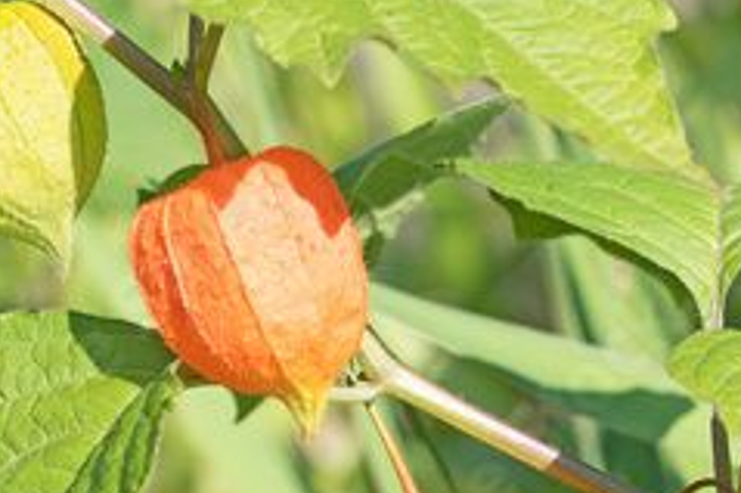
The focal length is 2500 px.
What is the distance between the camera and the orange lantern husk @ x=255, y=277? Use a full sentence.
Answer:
The camera sees the orange lantern husk @ x=255, y=277 at a depth of 47.1 cm.
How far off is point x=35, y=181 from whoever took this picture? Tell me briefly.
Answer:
Point x=35, y=181 lies at roughly 50.1 cm from the camera.
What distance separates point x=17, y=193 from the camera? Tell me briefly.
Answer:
By my estimate, point x=17, y=193 is 50.2 cm from the camera.
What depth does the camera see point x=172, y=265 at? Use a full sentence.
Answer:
Relative to the camera, point x=172, y=265 sits at a depth of 48.0 cm.
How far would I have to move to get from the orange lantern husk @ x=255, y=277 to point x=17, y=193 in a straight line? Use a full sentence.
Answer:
A string stretched from the orange lantern husk @ x=255, y=277 to point x=17, y=193 would measure 6.3 cm.
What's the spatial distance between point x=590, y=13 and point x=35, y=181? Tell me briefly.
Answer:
Point x=590, y=13 and point x=35, y=181 sit about 11.8 cm from each other.
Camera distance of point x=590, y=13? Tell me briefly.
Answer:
The range from the camera to point x=590, y=13 is 46.7 cm.
